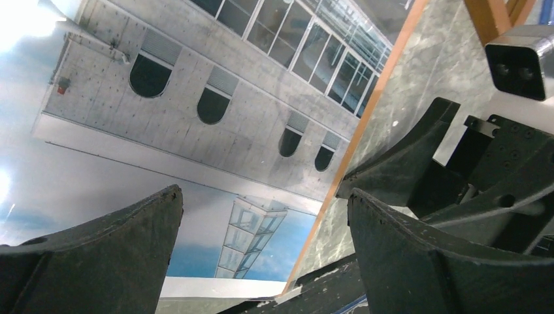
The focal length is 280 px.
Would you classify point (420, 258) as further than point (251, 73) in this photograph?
No

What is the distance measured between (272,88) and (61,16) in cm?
10.5

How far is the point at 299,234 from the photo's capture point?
0.233 meters

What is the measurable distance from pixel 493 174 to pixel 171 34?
21.8 cm

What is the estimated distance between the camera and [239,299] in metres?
0.219

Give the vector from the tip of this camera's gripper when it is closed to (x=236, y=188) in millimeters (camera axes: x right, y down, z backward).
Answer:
(-20, 2, -32)

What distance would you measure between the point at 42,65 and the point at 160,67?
0.148ft

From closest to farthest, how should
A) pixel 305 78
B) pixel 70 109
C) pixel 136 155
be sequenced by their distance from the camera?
pixel 70 109 < pixel 136 155 < pixel 305 78

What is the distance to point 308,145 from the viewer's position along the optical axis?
0.669 feet

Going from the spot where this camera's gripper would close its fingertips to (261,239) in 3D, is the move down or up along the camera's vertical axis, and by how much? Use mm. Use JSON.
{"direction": "down", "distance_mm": 42}

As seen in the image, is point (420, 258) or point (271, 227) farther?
point (271, 227)

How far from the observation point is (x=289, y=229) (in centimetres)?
22.4

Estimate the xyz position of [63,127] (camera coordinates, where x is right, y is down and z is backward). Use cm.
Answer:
(-9.3, -1.3, -12.2)

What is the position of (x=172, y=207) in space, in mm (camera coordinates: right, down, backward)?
(-49, 23, -132)

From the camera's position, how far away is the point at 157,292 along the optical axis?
0.386 feet

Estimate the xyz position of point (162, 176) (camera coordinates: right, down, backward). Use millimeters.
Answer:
(-61, 9, -152)

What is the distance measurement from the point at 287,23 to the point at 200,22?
53 mm

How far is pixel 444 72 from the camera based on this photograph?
283 millimetres

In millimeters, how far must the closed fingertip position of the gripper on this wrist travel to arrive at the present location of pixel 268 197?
51

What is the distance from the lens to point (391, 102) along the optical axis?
0.248 metres

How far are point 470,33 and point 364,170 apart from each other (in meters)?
0.198

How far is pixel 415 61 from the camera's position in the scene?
0.821 feet

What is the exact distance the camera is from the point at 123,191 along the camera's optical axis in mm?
144

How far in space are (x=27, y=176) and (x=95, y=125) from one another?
3.4 centimetres

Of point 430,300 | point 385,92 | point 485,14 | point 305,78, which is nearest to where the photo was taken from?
point 430,300

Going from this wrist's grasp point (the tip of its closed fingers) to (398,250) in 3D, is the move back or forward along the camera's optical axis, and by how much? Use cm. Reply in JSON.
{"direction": "back", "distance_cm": 6.2}

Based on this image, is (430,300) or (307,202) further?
(307,202)
